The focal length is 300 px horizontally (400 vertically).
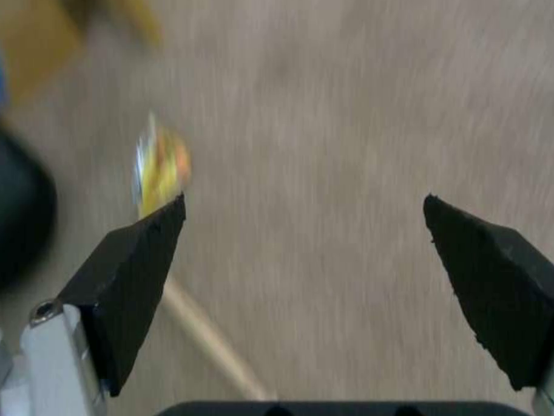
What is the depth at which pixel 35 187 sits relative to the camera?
1.530 feet

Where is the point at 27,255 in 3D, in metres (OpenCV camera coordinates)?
(-0.378, 0.055, 0.447)

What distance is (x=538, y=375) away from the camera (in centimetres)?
7.2

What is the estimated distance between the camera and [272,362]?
1.137 feet

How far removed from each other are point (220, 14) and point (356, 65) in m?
0.29

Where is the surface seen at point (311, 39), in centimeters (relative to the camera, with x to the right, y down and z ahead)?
(6.1, -22.4, 51.6)

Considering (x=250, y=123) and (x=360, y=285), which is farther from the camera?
(x=250, y=123)

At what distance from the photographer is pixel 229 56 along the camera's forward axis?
544 mm

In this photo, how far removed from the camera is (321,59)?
495mm

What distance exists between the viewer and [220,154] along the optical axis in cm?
46.9

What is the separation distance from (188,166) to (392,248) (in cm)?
31.5

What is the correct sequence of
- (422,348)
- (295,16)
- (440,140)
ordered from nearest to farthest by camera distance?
(422,348)
(440,140)
(295,16)

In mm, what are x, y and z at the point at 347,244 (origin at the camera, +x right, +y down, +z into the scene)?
(91, 35, 377)

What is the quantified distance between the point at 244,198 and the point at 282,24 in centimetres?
27.7

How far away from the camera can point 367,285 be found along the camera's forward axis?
35.5 cm

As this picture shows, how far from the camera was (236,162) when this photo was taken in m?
0.46

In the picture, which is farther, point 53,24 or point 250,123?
point 53,24

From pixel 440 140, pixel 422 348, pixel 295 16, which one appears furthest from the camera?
pixel 295 16

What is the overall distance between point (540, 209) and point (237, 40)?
0.50 meters

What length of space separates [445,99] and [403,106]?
5.9cm

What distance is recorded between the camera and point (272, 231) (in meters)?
0.40

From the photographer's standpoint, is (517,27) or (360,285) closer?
(360,285)

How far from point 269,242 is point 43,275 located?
13.73 inches
